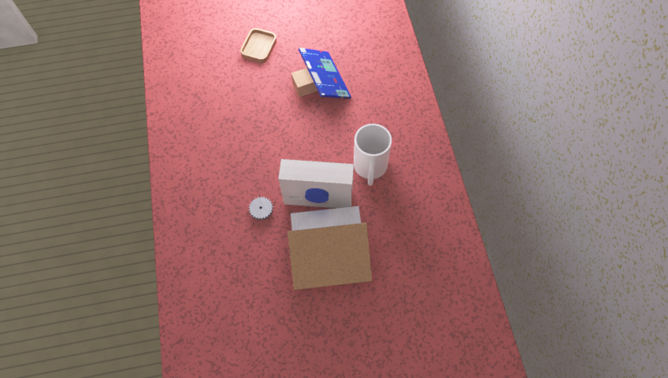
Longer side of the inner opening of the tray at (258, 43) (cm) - 8 cm
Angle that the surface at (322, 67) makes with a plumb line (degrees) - 56°
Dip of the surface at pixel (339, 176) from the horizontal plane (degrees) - 0°
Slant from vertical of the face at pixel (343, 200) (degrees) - 0°
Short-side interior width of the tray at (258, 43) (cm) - 6 cm
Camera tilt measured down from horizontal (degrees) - 64°
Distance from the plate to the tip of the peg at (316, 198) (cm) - 1 cm
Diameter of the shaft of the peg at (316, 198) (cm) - 5 cm
